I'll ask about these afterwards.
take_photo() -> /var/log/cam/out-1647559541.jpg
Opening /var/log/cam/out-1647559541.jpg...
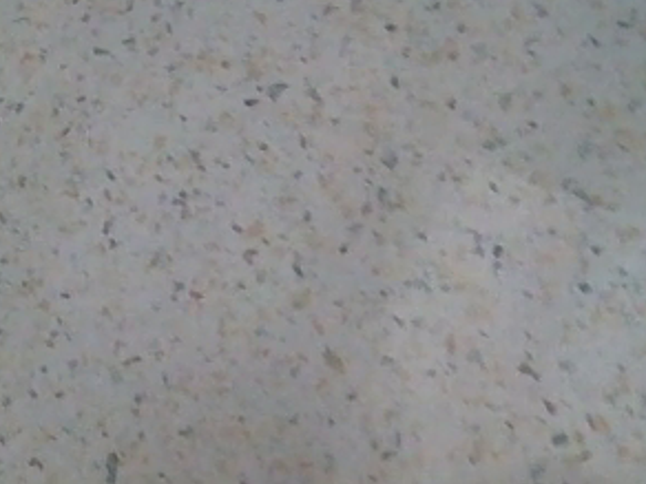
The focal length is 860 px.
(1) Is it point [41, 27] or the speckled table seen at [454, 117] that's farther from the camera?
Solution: Point [41, 27].
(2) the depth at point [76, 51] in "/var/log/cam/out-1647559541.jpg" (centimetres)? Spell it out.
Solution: Twenty-four centimetres.
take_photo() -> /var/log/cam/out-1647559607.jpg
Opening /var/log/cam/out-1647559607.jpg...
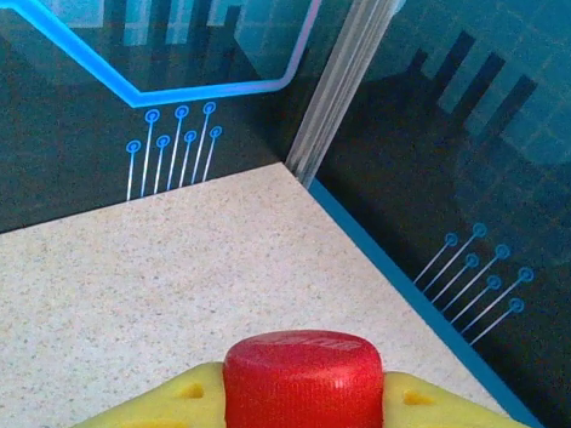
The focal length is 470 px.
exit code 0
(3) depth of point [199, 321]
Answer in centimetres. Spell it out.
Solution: Fifty-one centimetres.
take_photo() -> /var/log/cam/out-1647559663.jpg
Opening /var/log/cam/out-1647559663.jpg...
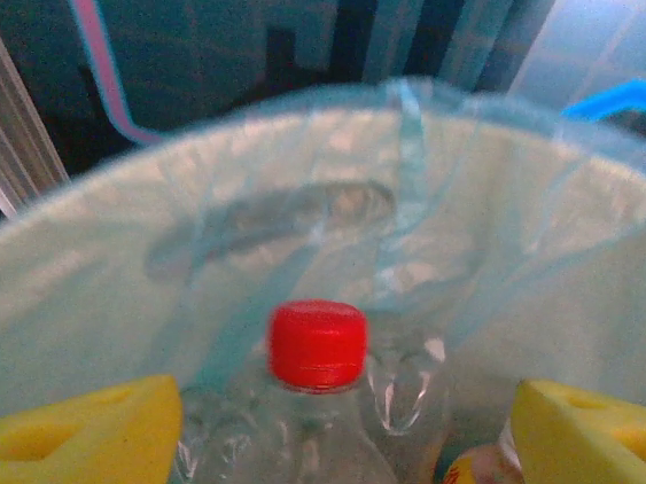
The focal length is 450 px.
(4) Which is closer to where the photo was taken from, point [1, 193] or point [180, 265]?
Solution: Point [180, 265].
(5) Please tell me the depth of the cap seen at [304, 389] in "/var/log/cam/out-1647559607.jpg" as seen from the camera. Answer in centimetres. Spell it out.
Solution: Seven centimetres.
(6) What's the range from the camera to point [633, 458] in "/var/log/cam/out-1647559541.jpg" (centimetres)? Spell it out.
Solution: Eighteen centimetres.
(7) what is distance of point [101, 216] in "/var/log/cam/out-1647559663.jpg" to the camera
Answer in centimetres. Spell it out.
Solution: Eleven centimetres.
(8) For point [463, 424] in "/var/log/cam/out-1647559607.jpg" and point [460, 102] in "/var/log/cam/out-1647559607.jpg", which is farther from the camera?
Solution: Point [460, 102] in "/var/log/cam/out-1647559607.jpg".
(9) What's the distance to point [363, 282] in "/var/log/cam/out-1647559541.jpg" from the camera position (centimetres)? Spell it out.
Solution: Twenty centimetres.
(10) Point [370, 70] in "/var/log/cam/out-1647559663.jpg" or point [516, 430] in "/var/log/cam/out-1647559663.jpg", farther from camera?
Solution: Point [370, 70] in "/var/log/cam/out-1647559663.jpg".
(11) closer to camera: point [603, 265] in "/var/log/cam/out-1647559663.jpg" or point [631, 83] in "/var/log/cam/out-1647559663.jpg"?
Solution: Point [603, 265] in "/var/log/cam/out-1647559663.jpg".
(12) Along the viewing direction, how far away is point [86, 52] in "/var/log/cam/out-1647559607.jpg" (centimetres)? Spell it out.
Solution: Forty-three centimetres.
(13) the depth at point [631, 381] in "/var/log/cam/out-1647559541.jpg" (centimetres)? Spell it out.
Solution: Eighteen centimetres.
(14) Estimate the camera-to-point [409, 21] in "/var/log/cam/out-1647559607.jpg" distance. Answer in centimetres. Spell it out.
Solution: Fifty-six centimetres.
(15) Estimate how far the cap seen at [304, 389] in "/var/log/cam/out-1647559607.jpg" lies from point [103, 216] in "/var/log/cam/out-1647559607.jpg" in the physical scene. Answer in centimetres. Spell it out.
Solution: Fifty-four centimetres.
